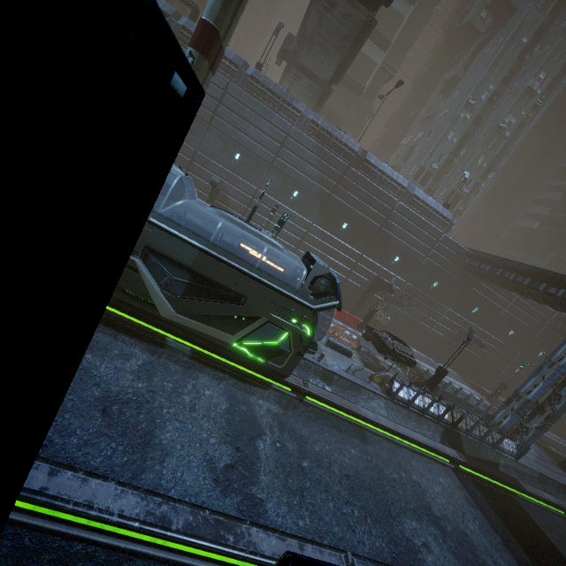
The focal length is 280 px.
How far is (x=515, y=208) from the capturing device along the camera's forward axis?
5362cm

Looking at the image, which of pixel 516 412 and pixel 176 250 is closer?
pixel 176 250

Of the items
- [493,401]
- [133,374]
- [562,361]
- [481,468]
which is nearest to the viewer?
[133,374]

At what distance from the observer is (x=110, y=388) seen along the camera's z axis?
8.20 metres

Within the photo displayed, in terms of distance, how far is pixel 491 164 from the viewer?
42.1m

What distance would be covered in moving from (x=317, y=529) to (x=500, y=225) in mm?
64197

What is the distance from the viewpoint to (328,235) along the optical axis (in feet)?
90.1

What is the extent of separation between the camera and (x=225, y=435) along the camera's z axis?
8992 millimetres

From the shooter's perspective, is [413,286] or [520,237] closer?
[413,286]

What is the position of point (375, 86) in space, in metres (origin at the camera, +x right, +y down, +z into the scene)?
(13.58, -28.92, 41.59)

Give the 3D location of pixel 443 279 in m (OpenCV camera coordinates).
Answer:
(17.14, -0.42, 30.22)

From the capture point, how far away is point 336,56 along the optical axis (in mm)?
24047

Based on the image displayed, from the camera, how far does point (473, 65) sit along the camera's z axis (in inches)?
1560

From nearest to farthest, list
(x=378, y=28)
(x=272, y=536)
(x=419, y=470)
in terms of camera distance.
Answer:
1. (x=272, y=536)
2. (x=419, y=470)
3. (x=378, y=28)

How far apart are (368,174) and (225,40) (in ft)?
58.2

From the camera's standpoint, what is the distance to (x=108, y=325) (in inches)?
411

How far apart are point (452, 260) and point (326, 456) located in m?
26.2

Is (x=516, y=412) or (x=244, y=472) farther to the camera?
(x=516, y=412)

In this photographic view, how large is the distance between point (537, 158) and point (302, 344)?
68270 mm

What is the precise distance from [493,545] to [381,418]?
5.94 meters

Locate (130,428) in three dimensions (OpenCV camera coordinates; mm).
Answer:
(-4047, 3859, 7508)

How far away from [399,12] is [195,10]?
93.0 feet

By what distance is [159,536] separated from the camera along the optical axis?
531 cm
